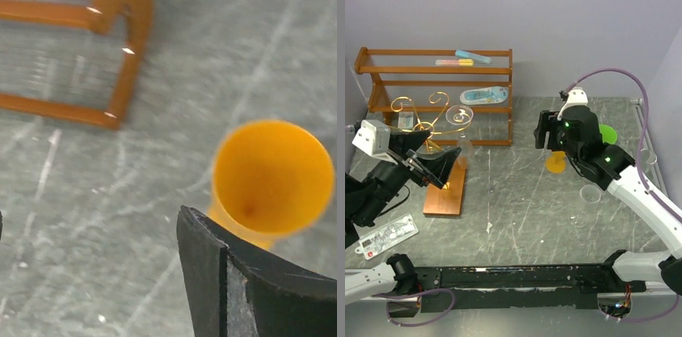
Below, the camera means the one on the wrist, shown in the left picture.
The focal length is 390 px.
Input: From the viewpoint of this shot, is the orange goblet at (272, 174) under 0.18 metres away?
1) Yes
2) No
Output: 2
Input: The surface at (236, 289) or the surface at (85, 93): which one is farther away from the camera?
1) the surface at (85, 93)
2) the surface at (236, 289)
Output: 1
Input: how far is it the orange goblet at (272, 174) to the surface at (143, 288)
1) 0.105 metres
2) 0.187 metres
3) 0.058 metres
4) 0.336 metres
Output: 2
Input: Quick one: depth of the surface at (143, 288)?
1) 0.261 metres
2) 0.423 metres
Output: 2
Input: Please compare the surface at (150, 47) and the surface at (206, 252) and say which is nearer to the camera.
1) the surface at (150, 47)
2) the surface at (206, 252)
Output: 2
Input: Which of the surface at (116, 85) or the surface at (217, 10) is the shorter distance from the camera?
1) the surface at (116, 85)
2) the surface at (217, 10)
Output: 1
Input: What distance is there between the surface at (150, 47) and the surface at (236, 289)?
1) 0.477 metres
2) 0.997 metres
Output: 1
